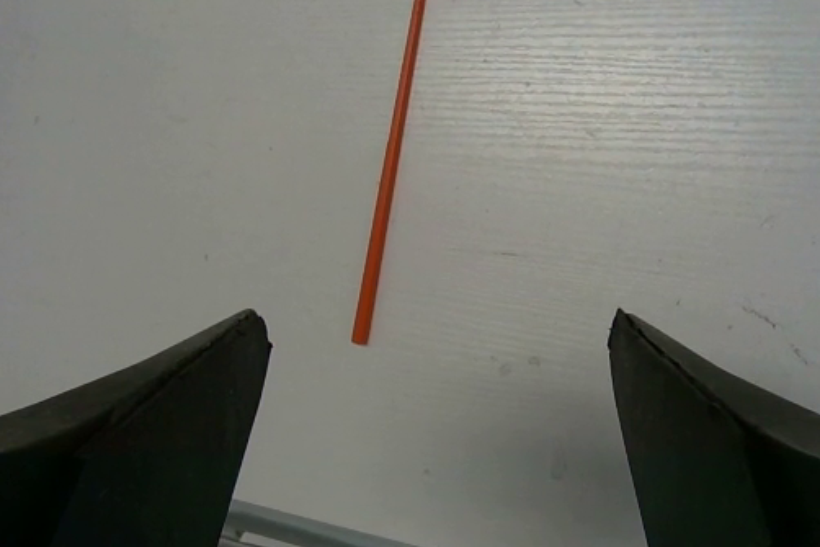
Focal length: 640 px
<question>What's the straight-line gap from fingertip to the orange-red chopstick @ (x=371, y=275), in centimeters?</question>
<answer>18.0</answer>
